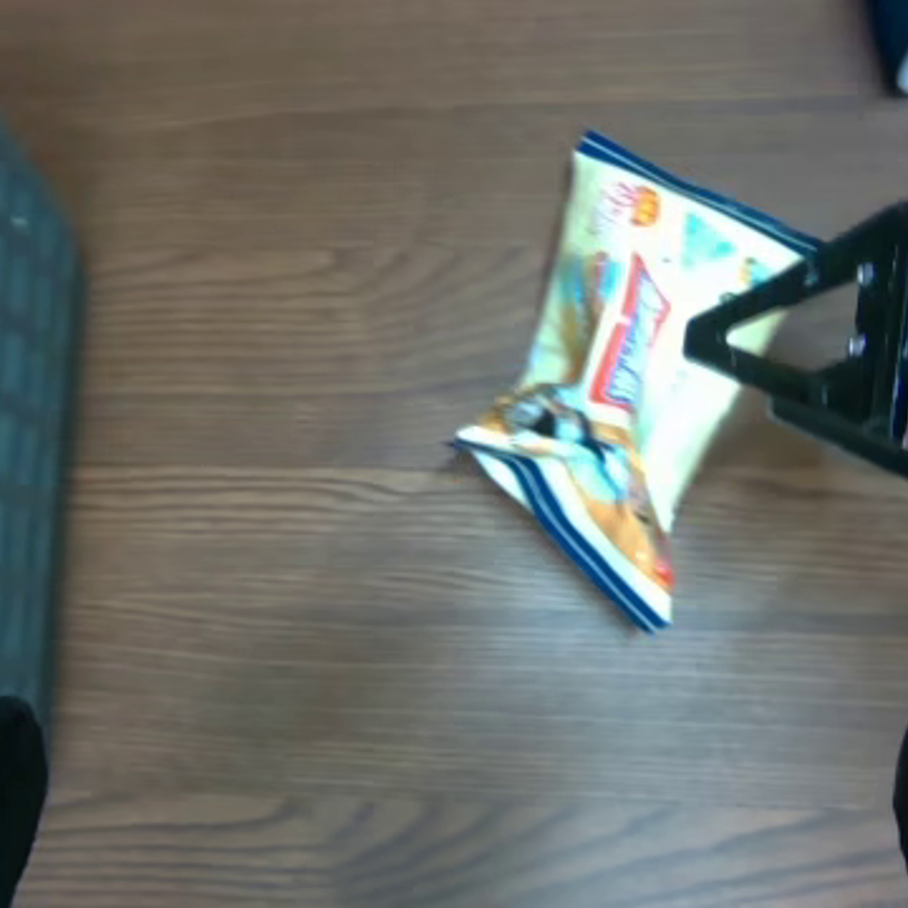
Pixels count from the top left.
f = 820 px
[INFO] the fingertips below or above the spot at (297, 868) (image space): above
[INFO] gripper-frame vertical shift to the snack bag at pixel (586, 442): down 8.0 cm
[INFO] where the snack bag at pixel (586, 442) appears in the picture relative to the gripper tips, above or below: above
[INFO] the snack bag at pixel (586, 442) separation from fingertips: 27.1 cm
